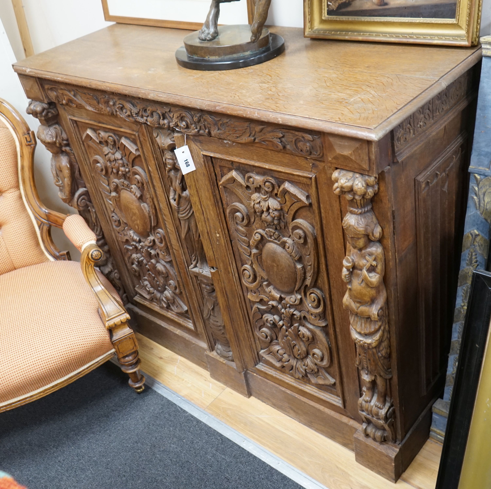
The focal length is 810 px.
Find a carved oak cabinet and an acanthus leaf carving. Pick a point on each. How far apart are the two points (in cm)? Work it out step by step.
Carved oak cabinet: at (279, 213), depth ≈ 210.9 cm
Acanthus leaf carving: at (192, 120), depth ≈ 213.0 cm
Difference in the image plane ≈ 33.3 cm
Depth difference = 213.0 - 210.9 = 2.1 cm
Total distance = √(difference in the image plane² + depth difference²) = √(33.3² + 2.1²) = 33.4 cm
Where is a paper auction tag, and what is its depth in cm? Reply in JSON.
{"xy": [185, 159], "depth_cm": 222.7}
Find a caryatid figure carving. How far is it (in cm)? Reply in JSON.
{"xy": [368, 301], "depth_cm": 200.7}
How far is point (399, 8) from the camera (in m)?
2.083
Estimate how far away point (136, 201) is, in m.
2.589
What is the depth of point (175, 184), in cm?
236.6
